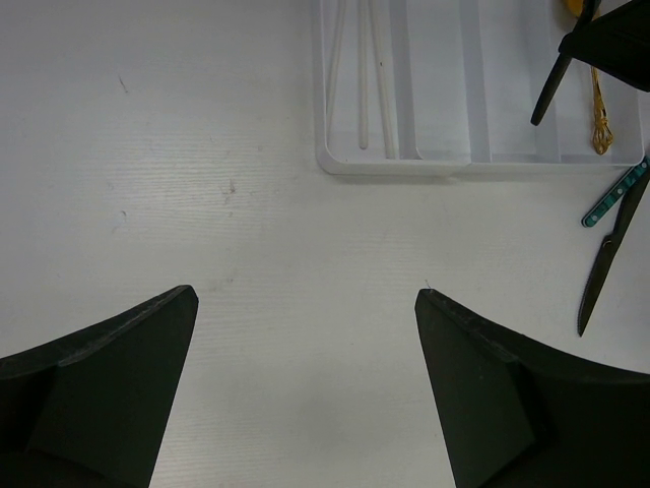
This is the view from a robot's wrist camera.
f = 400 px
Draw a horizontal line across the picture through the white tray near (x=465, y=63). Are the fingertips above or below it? below
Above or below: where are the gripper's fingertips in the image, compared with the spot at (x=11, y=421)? above
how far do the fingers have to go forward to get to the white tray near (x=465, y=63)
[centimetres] 33.5 centimeters
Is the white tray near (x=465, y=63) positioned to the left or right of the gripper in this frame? right
